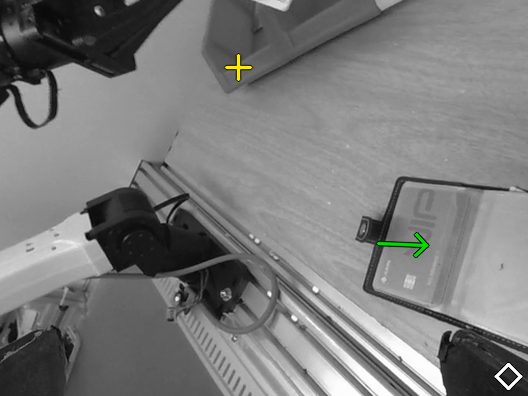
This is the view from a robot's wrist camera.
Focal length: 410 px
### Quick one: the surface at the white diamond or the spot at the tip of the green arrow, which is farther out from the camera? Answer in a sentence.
The more distant is the spot at the tip of the green arrow.

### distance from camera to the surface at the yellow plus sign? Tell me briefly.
Around 53.5 cm.

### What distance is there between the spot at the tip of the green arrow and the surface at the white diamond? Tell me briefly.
Estimated: 26.0 cm.

